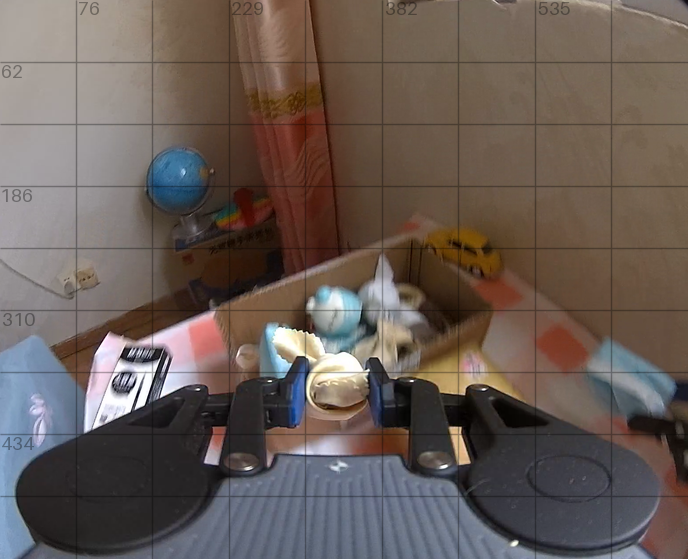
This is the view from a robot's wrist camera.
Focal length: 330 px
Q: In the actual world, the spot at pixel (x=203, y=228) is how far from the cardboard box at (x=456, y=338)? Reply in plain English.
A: The segment joining the spot at pixel (x=203, y=228) and the cardboard box at (x=456, y=338) has a length of 932 mm.
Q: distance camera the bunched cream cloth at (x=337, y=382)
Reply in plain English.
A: In camera coordinates, the bunched cream cloth at (x=337, y=382) has a depth of 134 mm.
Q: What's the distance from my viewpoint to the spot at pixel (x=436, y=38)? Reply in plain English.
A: Relative to the camera, the spot at pixel (x=436, y=38) sits at a depth of 360 mm.
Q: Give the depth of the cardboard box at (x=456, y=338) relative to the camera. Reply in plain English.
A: Looking through the camera, the cardboard box at (x=456, y=338) is about 258 mm away.
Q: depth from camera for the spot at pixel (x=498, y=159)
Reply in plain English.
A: The spot at pixel (x=498, y=159) has a depth from the camera of 374 mm.
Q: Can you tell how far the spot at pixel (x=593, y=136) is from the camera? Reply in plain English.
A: Relative to the camera, the spot at pixel (x=593, y=136) sits at a depth of 240 mm.
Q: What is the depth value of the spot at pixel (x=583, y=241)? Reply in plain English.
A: The depth at the spot at pixel (x=583, y=241) is 298 mm.
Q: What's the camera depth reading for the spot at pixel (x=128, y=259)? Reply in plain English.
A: As far as I can tell, the spot at pixel (x=128, y=259) is 1028 mm from the camera.
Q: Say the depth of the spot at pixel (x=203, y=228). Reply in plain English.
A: The depth of the spot at pixel (x=203, y=228) is 984 mm.
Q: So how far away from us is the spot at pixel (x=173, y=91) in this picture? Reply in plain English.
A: Measured from the camera, the spot at pixel (x=173, y=91) is 830 mm away.
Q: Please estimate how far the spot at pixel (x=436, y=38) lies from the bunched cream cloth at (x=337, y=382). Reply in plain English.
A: The direct distance between the spot at pixel (x=436, y=38) and the bunched cream cloth at (x=337, y=382) works out to 465 mm.
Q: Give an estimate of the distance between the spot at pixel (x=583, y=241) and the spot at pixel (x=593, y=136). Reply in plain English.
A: The distance of the spot at pixel (x=583, y=241) from the spot at pixel (x=593, y=136) is about 119 mm.
